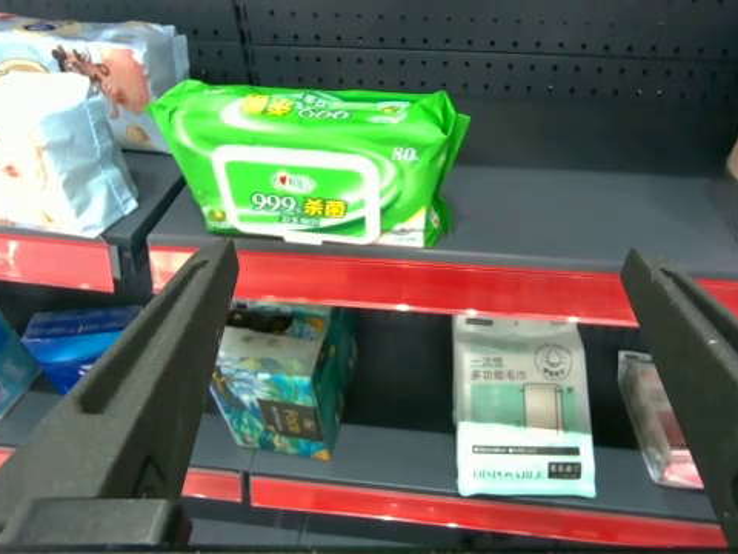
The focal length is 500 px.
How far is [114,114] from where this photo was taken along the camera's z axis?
476 millimetres

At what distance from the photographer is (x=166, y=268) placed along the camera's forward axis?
40.8 centimetres

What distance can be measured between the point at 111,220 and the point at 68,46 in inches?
6.38

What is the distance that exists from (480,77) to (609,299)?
315 mm

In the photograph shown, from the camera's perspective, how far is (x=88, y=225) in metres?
0.400

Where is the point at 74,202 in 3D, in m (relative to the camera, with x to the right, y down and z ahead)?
(-0.214, -0.054, 0.387)

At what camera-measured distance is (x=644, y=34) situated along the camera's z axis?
515 mm

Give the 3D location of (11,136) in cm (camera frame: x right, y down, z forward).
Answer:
(-24.0, -9.5, 36.0)

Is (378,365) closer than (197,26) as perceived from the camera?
No

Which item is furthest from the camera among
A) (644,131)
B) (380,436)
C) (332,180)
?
(380,436)

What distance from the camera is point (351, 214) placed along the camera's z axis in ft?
1.163

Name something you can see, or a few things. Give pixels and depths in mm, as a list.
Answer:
- green wipes pack [314,162]: 333 mm

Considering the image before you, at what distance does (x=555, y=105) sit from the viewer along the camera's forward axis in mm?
562

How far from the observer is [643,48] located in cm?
52.3

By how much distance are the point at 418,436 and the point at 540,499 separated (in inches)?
6.77

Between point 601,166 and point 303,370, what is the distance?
36.2 cm

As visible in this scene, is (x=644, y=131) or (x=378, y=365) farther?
(x=378, y=365)

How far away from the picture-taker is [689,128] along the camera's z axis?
52.1 centimetres
